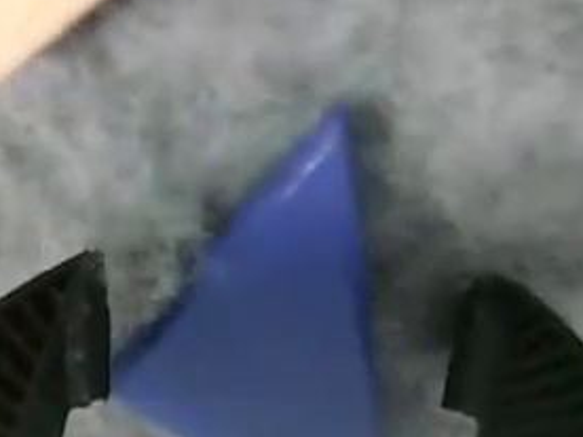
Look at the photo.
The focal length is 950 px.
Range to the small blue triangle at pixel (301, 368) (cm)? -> 12.1
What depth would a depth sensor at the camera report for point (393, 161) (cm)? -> 10.8
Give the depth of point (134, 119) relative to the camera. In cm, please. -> 10.7
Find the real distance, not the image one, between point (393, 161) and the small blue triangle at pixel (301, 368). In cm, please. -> 3.0
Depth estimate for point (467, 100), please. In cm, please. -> 10.3
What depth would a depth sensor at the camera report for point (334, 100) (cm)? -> 10.4
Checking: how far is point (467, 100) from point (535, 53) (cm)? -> 0.8
